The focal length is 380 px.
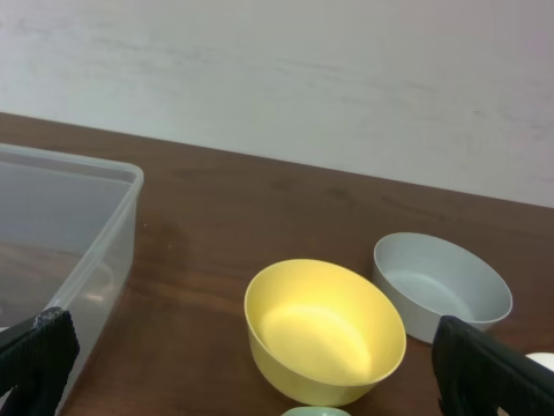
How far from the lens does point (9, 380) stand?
6.9cm

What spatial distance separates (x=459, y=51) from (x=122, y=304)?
1.708ft

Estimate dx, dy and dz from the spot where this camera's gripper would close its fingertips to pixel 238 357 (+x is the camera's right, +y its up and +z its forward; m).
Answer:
(-0.022, -0.079, 0.189)

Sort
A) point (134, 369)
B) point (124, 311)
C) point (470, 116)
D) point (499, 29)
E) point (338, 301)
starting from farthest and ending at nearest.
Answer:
1. point (470, 116)
2. point (499, 29)
3. point (338, 301)
4. point (124, 311)
5. point (134, 369)

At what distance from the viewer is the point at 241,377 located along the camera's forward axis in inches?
10.63

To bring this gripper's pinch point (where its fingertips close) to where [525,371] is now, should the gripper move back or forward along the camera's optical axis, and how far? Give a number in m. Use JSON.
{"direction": "back", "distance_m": 0.025}

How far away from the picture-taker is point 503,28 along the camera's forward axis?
504 millimetres

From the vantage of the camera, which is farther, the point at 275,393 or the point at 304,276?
the point at 304,276

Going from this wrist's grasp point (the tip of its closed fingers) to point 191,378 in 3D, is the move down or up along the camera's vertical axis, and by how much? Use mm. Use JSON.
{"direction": "down", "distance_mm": 86}

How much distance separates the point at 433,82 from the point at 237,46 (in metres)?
0.280

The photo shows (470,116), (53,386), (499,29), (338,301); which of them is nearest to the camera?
(53,386)

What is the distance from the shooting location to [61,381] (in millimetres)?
87

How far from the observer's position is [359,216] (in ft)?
1.647

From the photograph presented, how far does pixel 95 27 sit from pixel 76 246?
35.1 cm

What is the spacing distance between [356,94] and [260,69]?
5.63 inches

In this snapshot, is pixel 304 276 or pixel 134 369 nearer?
pixel 134 369

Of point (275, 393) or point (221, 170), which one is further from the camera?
point (221, 170)

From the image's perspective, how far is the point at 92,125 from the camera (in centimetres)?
58.8

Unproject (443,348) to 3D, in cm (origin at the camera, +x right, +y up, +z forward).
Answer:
(4.0, -3.4, 9.4)

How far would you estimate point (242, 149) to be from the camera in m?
0.599

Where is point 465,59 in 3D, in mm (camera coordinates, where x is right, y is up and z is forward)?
(255, 201, 524)

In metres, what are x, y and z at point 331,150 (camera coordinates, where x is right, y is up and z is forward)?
(0.085, 0.090, 0.596)

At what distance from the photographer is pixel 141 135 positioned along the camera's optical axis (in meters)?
0.595

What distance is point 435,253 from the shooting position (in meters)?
0.400

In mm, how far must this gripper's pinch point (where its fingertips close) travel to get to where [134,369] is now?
205

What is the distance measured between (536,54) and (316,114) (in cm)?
29.5

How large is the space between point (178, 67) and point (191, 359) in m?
0.422
